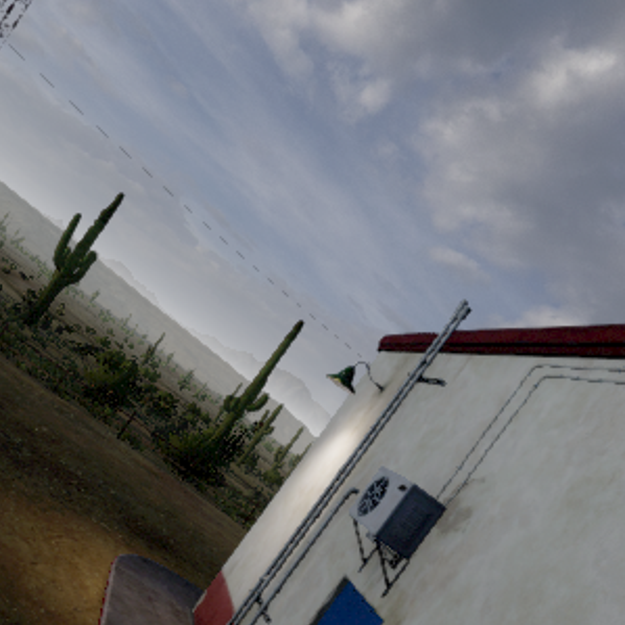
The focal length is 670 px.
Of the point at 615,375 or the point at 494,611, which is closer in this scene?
the point at 494,611

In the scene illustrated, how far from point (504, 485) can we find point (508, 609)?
3.83ft

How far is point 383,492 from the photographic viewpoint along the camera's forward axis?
591 centimetres

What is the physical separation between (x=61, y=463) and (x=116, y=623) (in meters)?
5.73

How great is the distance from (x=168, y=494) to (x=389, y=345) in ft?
31.9

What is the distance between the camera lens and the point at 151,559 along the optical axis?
10403mm

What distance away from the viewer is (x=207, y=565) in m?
12.4

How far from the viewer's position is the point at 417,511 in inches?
211

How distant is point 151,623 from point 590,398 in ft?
19.4

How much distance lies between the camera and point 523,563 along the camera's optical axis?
426cm

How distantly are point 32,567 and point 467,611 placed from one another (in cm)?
518

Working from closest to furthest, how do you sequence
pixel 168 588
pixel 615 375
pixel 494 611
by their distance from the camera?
pixel 494 611 < pixel 615 375 < pixel 168 588

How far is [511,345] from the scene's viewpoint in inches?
257

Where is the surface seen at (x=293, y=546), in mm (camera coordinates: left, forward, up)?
(221, 7395, -2735)

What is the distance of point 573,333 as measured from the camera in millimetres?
5683

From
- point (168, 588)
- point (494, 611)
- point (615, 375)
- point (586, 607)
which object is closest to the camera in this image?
point (586, 607)

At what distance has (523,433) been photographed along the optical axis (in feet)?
17.6

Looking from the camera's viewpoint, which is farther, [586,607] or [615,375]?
[615,375]

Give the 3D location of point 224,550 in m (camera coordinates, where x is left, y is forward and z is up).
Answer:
(2.04, 14.66, -5.56)

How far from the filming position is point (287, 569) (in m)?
7.37

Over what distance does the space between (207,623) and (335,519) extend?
106 inches

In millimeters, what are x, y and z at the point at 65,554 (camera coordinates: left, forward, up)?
(3267, 8184, -3210)

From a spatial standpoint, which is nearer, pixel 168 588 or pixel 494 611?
pixel 494 611
